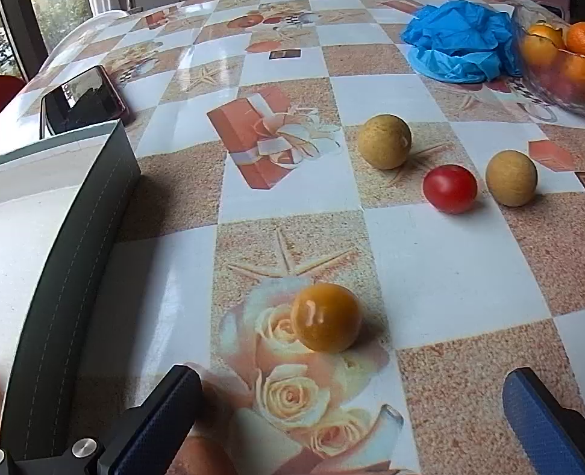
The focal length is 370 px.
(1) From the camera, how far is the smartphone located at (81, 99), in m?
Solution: It's 0.271 m away.
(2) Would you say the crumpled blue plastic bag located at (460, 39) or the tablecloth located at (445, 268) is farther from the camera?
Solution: The crumpled blue plastic bag lies farther out.
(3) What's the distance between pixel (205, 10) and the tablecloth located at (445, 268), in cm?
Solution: Looks like 47.3 cm.
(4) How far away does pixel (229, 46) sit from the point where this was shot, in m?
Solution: Its depth is about 0.312 m.
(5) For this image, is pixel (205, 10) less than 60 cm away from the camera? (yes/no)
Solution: yes
